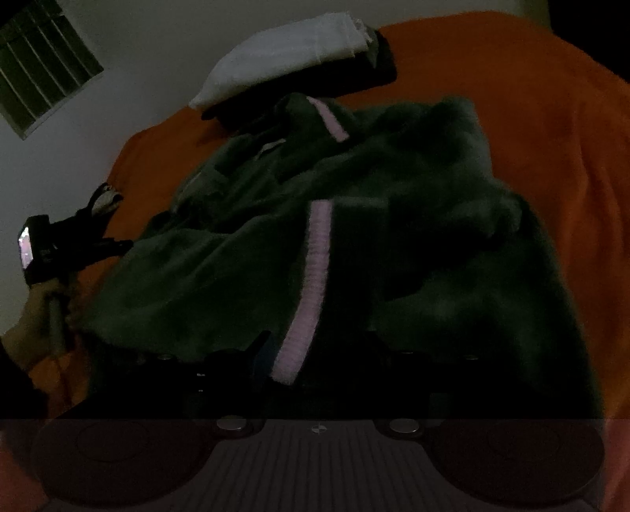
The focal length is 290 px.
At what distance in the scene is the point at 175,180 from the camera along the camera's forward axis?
1.652 ft

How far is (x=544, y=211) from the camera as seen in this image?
17.6 centimetres

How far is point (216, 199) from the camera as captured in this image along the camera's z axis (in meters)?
0.325

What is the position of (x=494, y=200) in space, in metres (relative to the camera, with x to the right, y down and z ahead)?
(0.118, -0.048, 0.169)

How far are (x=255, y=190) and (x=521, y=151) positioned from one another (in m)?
0.290

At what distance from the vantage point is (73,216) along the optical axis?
0.589 meters

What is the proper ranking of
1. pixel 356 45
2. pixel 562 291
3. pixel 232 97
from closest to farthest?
pixel 562 291
pixel 356 45
pixel 232 97

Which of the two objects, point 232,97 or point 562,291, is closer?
point 562,291

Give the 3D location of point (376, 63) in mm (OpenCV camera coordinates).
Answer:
(89, -332, 373)

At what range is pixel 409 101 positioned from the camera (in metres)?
0.327

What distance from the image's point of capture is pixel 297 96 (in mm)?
343

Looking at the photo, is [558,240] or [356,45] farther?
[356,45]

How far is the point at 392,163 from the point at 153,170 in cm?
63.9

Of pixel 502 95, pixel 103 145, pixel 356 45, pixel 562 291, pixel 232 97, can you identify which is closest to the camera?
pixel 562 291

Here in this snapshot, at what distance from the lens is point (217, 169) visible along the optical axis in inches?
14.85

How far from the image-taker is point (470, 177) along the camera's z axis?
0.612 feet

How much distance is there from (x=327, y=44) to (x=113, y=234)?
1.916ft

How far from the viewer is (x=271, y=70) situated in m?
0.374

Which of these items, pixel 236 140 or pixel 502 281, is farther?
pixel 236 140

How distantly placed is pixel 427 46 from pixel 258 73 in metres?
0.338

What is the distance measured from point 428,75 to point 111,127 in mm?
1172

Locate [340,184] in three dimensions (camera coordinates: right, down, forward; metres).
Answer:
(0.018, -0.081, 0.261)
